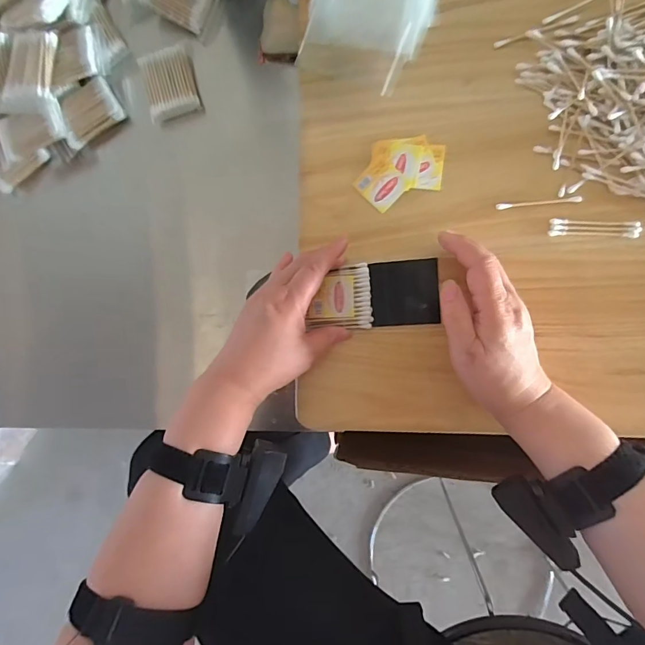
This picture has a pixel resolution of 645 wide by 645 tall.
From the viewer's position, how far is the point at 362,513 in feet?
2.854

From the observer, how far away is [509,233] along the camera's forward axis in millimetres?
385

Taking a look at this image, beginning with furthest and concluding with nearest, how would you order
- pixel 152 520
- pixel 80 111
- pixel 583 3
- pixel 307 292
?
1. pixel 80 111
2. pixel 583 3
3. pixel 307 292
4. pixel 152 520

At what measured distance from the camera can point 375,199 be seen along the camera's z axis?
40.6 centimetres

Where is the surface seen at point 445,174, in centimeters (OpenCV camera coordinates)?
(11.6, -13.9, 39.8)

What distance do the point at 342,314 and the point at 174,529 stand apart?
0.721 feet

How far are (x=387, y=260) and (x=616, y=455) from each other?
23.3 centimetres

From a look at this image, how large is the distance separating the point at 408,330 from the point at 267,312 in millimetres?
134

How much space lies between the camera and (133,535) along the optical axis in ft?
0.954

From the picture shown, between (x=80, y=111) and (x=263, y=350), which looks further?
(x=80, y=111)

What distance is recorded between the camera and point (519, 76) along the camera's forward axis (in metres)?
0.391

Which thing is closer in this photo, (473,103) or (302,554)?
(473,103)

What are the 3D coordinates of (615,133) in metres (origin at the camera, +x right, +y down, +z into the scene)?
(0.255, -0.164, 0.368)

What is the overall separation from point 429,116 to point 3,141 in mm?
478

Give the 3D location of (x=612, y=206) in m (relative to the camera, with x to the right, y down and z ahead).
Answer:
(0.253, -0.101, 0.369)

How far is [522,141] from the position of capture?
1.271 feet

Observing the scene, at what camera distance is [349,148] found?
410 mm

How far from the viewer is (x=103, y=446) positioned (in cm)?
105.4

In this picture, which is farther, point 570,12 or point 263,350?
point 570,12

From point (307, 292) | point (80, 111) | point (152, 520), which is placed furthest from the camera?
point (80, 111)

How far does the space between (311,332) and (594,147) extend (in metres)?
0.302

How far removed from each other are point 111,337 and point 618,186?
0.664m

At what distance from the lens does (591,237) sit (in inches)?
14.76
